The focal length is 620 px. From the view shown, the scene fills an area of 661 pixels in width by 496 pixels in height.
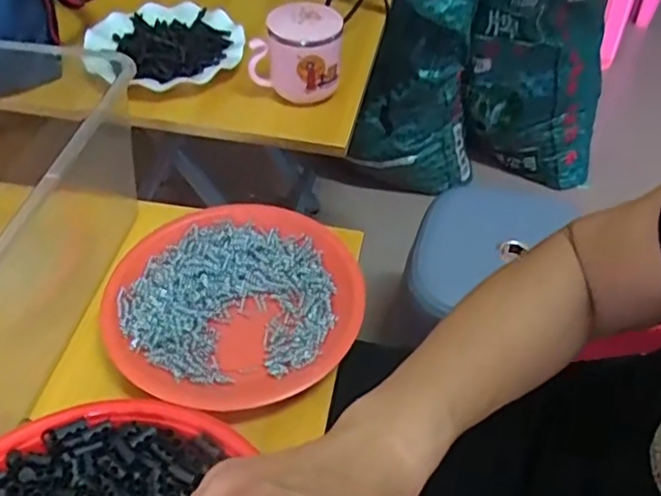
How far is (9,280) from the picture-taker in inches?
19.54

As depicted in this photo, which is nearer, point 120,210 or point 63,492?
point 63,492

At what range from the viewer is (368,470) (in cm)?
26.9

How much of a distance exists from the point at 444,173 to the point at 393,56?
1.166ft

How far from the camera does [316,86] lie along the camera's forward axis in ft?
2.196

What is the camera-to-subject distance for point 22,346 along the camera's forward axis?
19.17 inches

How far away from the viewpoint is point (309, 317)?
0.485 metres

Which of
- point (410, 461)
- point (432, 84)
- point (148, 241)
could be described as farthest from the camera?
point (432, 84)

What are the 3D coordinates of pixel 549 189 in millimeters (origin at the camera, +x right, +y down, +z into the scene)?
(494, -133, 1399)

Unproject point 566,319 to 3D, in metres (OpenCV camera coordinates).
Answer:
(0.139, 0.042, 0.363)

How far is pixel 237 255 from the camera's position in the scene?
0.520 m

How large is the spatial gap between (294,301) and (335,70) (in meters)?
0.295

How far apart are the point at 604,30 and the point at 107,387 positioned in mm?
1273

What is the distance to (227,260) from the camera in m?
0.514

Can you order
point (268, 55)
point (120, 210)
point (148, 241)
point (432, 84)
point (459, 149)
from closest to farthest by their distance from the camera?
1. point (148, 241)
2. point (120, 210)
3. point (268, 55)
4. point (432, 84)
5. point (459, 149)

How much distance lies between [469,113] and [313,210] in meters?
0.397

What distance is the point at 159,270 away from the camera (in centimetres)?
49.9

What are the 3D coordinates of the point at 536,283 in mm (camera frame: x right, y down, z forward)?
(123, 21, 370)

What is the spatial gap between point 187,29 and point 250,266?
40.1 cm

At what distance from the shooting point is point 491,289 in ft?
1.229

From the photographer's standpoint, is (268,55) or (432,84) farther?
(432,84)

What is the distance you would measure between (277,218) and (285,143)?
16.2cm

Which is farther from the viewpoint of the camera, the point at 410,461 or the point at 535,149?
the point at 535,149
